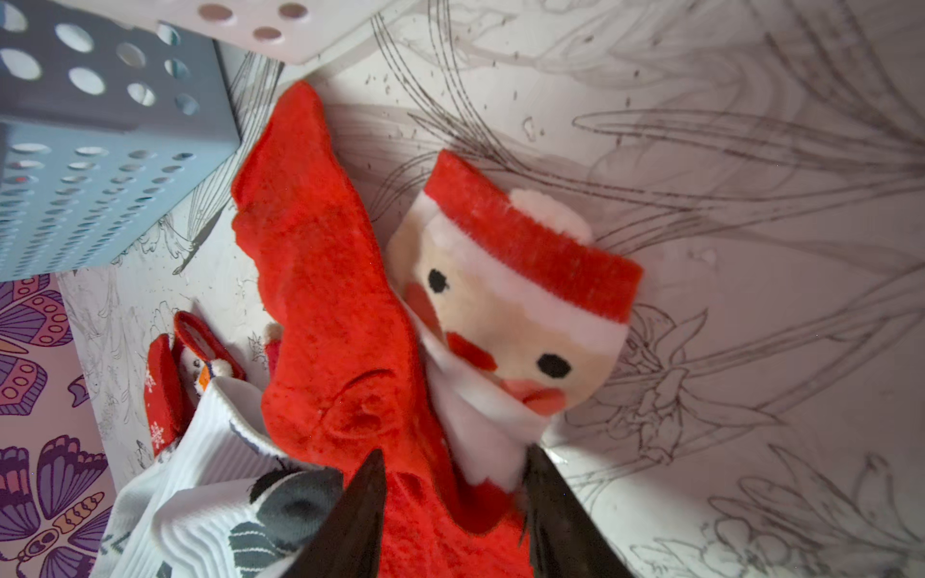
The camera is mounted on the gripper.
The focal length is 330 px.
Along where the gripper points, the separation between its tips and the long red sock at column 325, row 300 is one inch.
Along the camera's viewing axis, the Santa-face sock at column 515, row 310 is three inches out.
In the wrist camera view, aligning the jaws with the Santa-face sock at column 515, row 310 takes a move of one inch to the right and two inches up.
